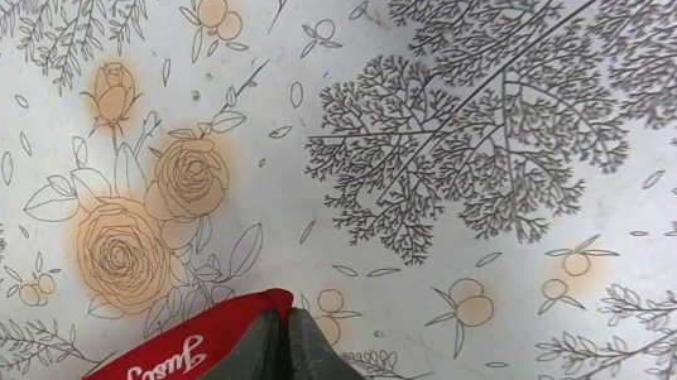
### What's the lateral misalignment of the wrapping paper @ 469,140 relative to the jaws (cm)?
5.2 cm to the right

### Determine the axial distance between the fingertips and the wrapping paper @ 469,140. Answer in cm.
4.0 cm

